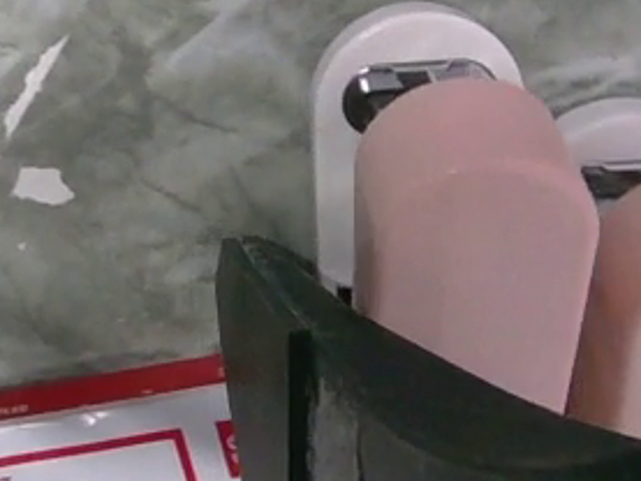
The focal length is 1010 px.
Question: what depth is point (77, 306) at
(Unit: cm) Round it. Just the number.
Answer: 16

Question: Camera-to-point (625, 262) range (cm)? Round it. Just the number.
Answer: 12

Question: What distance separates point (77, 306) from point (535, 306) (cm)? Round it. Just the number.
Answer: 7

